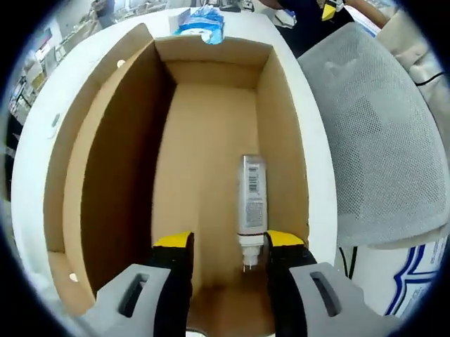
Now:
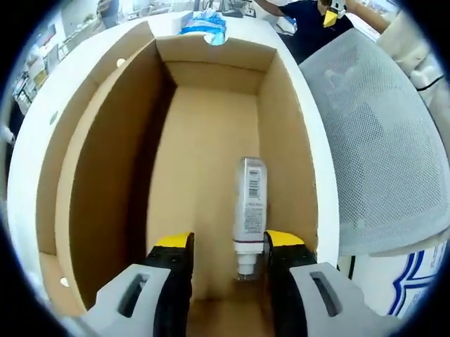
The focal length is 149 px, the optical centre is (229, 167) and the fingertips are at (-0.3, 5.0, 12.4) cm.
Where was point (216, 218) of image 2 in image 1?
[218, 212]
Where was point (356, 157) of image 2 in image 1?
[354, 150]
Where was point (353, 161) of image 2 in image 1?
[351, 153]
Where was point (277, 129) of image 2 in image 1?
[273, 125]
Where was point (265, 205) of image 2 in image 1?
[264, 199]
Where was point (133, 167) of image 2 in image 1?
[137, 166]
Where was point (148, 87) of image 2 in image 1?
[149, 87]
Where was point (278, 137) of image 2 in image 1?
[274, 134]
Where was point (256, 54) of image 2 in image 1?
[252, 52]
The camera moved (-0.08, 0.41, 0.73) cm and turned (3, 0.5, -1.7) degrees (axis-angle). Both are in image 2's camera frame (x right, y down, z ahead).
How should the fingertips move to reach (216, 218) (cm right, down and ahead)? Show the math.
Same point in image 1: (218, 212)
Lens distortion: small
With the camera's turn undone = (218, 212) rotated by (-3, -0.5, 1.7) degrees = (215, 220)
Shift in y = 220 - 218 = 2 px, too small to triangulate
Depth ≈ 14.5 cm
Right of the camera ≈ -1.4 cm
Down from the camera ≈ 5.3 cm
From the fingertips = (right, down, depth) - fingertips = (-1.4, 5.3, 14.5) - (-0.3, 5.0, 12.4) = (-1.1, 0.3, 2.1) cm
Between the fingers? no
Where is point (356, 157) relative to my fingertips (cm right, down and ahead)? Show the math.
Same point in image 1: (354, 150)
Lens distortion: too large to triangulate
Depth ≈ 19.1 cm
Right of the camera ≈ 22.3 cm
Down from the camera ≈ -1.7 cm
From the fingertips = (right, down, depth) - fingertips = (22.3, -1.7, 19.1) - (-0.3, 5.0, 12.4) = (22.6, -6.7, 6.7) cm
Between the fingers? no
